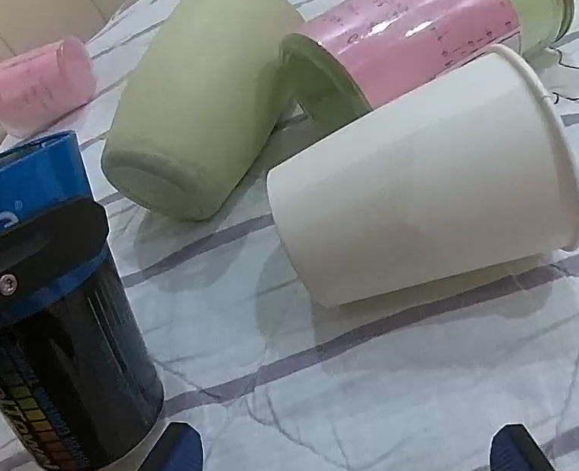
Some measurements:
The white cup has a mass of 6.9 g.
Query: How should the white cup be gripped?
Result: Gently, so it isn't crushed
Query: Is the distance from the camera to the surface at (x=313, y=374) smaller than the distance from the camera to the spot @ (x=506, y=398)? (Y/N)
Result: N
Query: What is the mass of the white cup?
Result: The white cup has a mass of 6.9 g.
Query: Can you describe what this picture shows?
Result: A white cup lies on its side on a pale surface with grey stripes, near green and pink cup-like items and a black and blue cylindrical object, with dark gripper tips at the bottom edge.
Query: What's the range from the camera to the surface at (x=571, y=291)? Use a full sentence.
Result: Looking through the camera, the surface at (x=571, y=291) is about 14.3 centimeters away.
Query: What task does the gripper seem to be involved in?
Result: Picking up or sorting scattered items
